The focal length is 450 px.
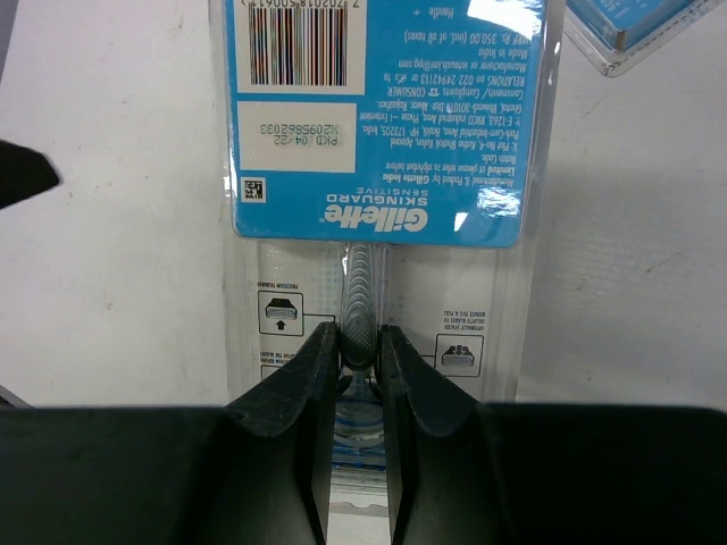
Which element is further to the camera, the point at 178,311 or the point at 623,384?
the point at 178,311

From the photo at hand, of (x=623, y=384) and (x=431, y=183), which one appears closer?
(x=431, y=183)

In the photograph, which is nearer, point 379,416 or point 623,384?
point 379,416

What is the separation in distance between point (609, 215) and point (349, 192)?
20.2 centimetres

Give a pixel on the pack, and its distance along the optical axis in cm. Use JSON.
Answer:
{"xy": [381, 114], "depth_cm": 11.5}

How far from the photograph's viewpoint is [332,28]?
11.0 centimetres

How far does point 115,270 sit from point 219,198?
143 millimetres

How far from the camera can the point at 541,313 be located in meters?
0.270

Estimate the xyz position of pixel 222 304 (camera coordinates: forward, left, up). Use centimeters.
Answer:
(37.4, 11.6, -2.8)

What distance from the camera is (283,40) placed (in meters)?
0.112

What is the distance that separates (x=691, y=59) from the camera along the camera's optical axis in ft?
0.808

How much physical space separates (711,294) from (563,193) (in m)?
0.094

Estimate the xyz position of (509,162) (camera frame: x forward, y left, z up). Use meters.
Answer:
(0.115, -0.038, 0.028)

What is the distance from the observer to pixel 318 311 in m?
0.150

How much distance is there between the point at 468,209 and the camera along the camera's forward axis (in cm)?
11.9

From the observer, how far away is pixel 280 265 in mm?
148

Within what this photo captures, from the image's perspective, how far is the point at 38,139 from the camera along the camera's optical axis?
504 millimetres

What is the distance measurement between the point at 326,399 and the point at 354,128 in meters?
0.068
